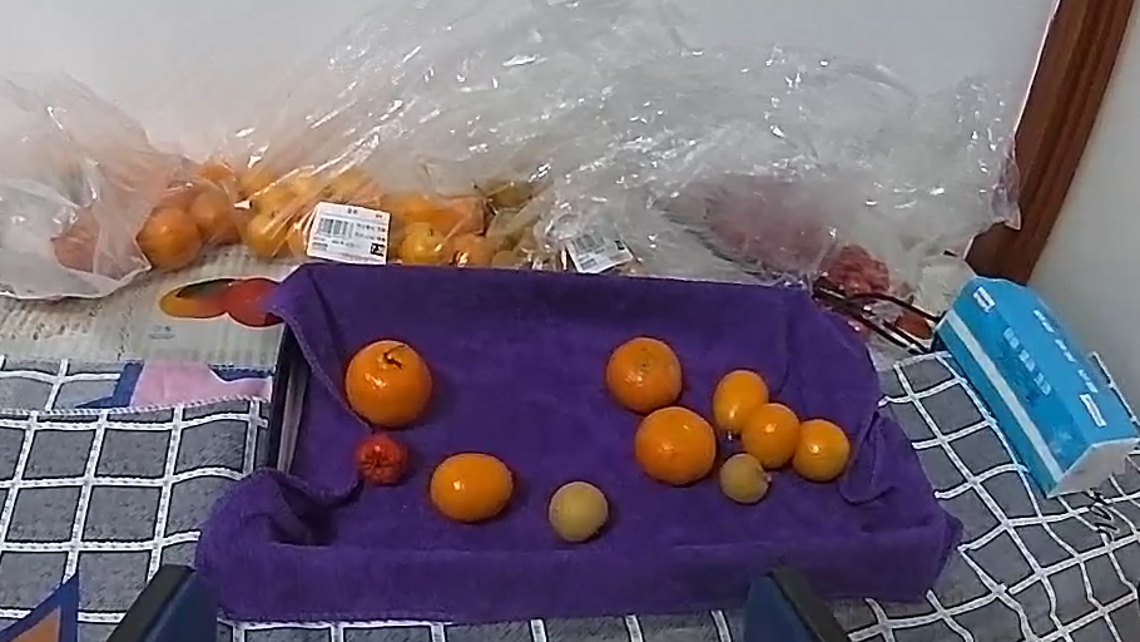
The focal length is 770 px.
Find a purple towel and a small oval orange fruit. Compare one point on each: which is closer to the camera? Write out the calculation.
Purple towel: at (302, 542), depth ≈ 31.4 cm
Small oval orange fruit: at (670, 447), depth ≈ 36.8 cm
Comparison: 31.4 < 36.8
Closer to the camera: purple towel
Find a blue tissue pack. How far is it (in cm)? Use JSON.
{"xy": [1046, 395], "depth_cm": 39.1}
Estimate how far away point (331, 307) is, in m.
0.434
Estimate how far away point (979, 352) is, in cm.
45.0
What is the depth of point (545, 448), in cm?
39.0
